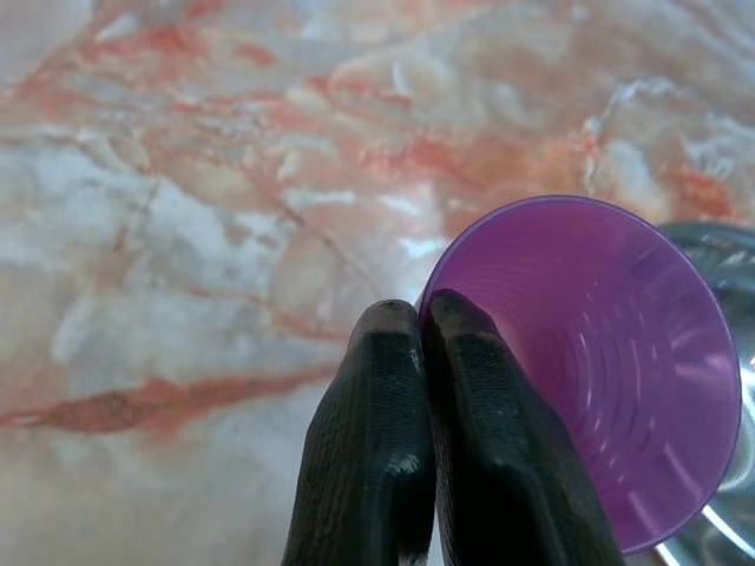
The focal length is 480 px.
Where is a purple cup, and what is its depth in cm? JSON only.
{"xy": [609, 318], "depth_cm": 13.4}
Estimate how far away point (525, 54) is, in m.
0.364
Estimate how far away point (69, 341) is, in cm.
19.6
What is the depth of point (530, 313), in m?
0.149
